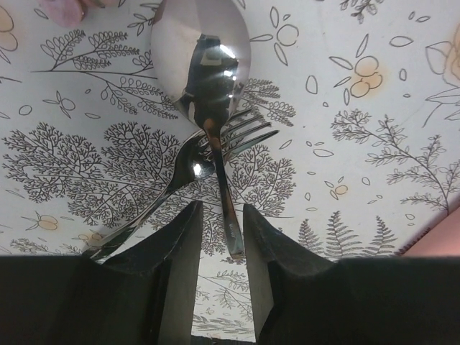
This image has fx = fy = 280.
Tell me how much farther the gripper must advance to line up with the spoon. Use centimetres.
2.0 cm
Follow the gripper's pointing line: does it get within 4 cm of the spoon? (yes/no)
No
